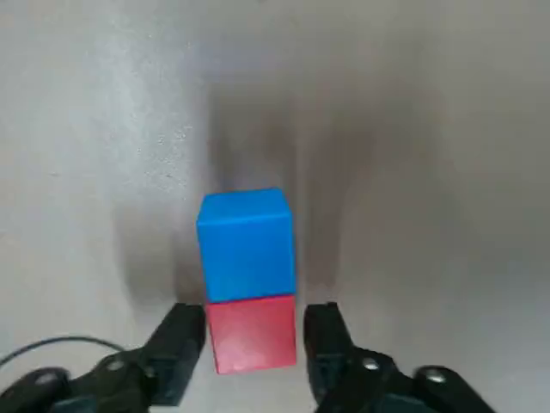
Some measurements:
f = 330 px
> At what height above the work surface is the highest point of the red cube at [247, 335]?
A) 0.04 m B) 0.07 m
A)
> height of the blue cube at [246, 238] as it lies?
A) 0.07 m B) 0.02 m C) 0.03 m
C)
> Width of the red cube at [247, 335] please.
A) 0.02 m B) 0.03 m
B)
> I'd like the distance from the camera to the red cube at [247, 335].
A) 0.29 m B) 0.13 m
B)
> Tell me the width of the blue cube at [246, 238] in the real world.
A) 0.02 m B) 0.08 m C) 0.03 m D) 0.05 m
C)
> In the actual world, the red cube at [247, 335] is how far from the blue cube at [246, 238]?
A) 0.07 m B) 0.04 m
B)
